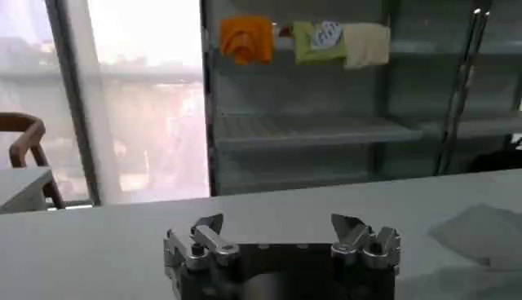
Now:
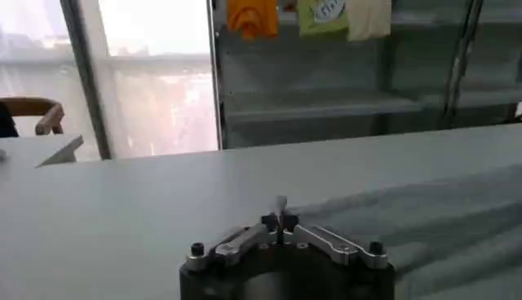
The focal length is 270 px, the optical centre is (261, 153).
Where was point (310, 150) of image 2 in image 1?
[302, 201]
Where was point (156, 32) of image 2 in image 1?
[148, 49]
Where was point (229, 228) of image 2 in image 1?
out of view
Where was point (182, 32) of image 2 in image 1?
[175, 50]
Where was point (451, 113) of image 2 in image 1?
[450, 143]
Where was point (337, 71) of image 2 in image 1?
[333, 95]
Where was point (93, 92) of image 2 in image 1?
[80, 108]
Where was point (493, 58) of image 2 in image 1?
[490, 85]
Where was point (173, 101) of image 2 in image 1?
[164, 120]
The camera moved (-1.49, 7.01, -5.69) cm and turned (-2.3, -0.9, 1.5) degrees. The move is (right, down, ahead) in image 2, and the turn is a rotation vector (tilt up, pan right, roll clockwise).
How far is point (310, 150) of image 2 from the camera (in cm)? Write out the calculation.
In image 1: (302, 201)
Lens distortion: small
Without the rotation = (302, 201) rotated by (2.3, 0.9, -1.5) degrees = (307, 189)
Shift in y = 189 − 150 = 39 px
Pixels from centre = 189 − 153 = 36 px
Depth = (focal length × move down − pixels from centre × move ahead) ÷ shift = (270 × 7.01 − 36 × (-5.69)) ÷ 39 = (1892.7 − (-204.84)) ÷ 39 = 2097.54 ÷ 39 = 53.8 cm
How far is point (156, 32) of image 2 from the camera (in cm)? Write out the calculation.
In image 1: (148, 49)
Lens distortion: small
Without the rotation = (148, 49) rotated by (2.3, 0.9, -1.5) degrees = (148, 40)
Shift in x = 148 − 156 = -8 px, too small to triangulate
Estimated depth ≈ 146.3 cm
